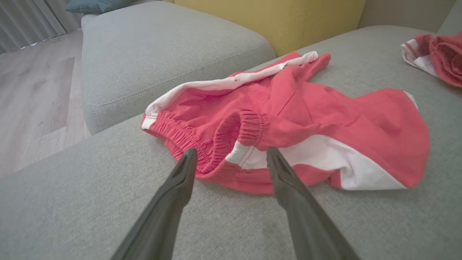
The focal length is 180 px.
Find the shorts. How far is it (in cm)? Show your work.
Position in the image: (306, 115)
Edge pixels: (141, 128), (422, 117)
Apparent size = sqrt((422 - 141)^2 + (128 - 117)^2) = 281 px
Actual size ≈ 28.5 cm
Depth = focal length * actual size / apparent size = 180 * 28.5 / 281 = 18.3 cm
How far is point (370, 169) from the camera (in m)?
0.130
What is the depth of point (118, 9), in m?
1.014
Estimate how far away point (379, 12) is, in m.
0.544
